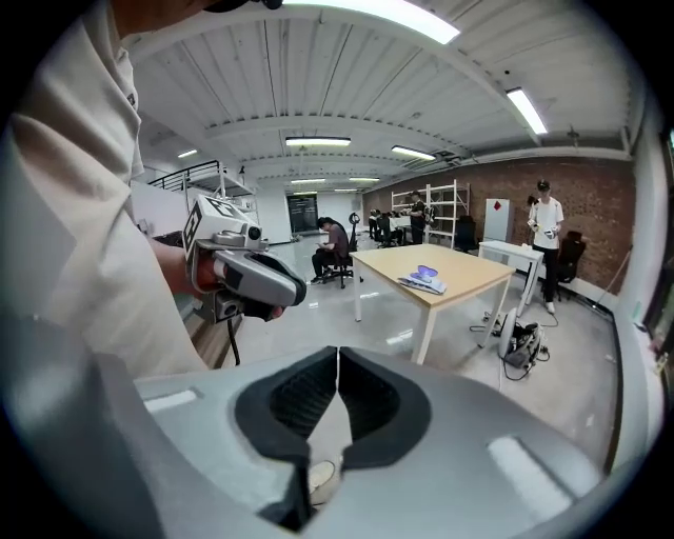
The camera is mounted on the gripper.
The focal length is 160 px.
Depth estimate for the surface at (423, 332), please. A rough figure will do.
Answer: roughly 67 cm
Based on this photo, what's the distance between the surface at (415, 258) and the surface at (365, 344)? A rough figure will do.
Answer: roughly 91 cm
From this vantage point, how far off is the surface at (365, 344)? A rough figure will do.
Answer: roughly 140 cm
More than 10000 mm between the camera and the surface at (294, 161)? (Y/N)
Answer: N
